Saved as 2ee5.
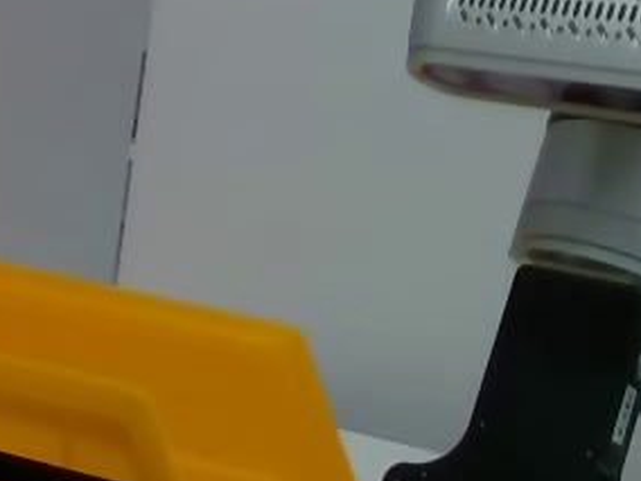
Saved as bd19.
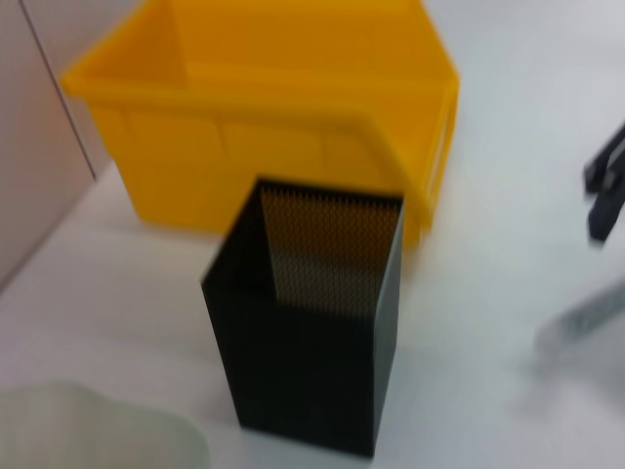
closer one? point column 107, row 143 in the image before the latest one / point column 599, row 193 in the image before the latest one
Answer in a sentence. The nearer to the camera, of point column 107, row 143 in the image before the latest one and point column 599, row 193 in the image before the latest one, is point column 599, row 193 in the image before the latest one.
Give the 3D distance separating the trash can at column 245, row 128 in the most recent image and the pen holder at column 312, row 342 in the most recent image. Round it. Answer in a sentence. The direct distance between the trash can at column 245, row 128 in the most recent image and the pen holder at column 312, row 342 in the most recent image works out to 14 centimeters.
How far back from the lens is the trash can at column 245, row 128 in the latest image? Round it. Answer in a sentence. Looking through the camera, the trash can at column 245, row 128 in the latest image is about 34 centimeters away.
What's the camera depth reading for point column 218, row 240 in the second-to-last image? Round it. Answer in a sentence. Relative to the camera, point column 218, row 240 in the second-to-last image sits at a depth of 92 centimeters.
